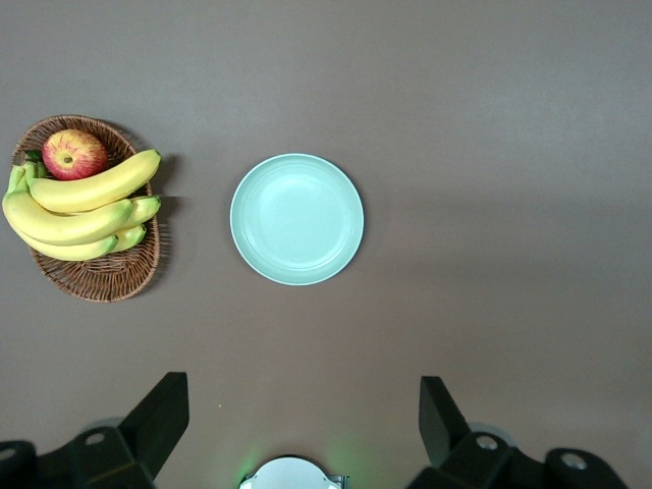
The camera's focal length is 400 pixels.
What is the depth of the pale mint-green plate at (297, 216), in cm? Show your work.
True size ≈ 19.7 cm
Edges: (230, 219), (363, 219)
Apparent size = 363 − 230 = 133 px
Distance from the camera = focal length × true size / apparent size = 400 × 19.7 / 133 = 59.2 cm
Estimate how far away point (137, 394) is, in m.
0.693
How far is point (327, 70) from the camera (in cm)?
55.7
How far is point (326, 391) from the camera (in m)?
0.684
